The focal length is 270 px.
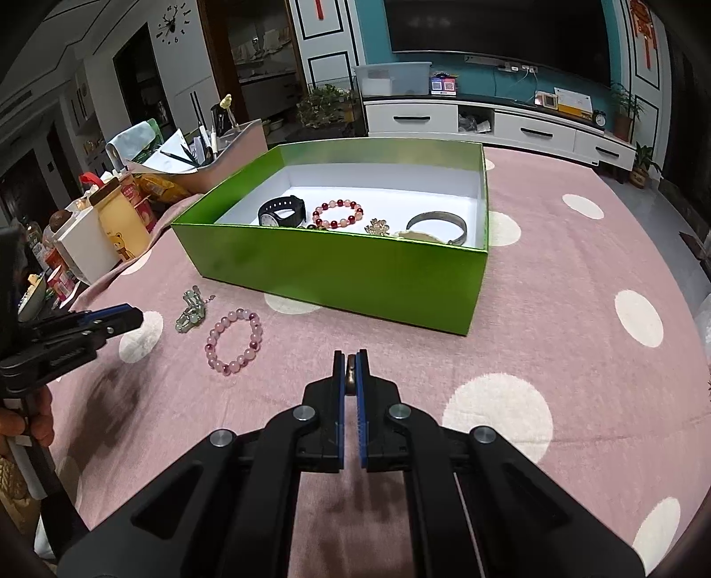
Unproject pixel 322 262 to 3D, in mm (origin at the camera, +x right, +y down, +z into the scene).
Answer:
(-19, -17, 176)

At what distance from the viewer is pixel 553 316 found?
170mm

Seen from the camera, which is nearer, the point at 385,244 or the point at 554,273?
the point at 385,244

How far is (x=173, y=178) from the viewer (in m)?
0.404

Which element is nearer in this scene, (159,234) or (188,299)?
(188,299)

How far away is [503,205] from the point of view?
11.15 inches

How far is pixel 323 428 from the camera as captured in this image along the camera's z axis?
0.247ft

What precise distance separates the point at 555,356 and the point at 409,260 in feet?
0.418

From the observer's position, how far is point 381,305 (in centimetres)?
18.5

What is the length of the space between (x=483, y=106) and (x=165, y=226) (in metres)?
1.827

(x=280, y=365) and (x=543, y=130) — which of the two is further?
(x=543, y=130)

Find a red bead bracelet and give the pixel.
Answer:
(337, 214)

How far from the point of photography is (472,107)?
1359mm

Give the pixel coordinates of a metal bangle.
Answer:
(437, 226)

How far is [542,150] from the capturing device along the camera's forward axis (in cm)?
129.9

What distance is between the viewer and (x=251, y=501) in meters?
0.044

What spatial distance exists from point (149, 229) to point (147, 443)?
0.430 m

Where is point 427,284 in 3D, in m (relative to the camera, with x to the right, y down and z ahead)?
(0.044, -0.002, 0.155)

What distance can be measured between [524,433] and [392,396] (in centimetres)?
10.2

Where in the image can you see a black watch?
(282, 211)
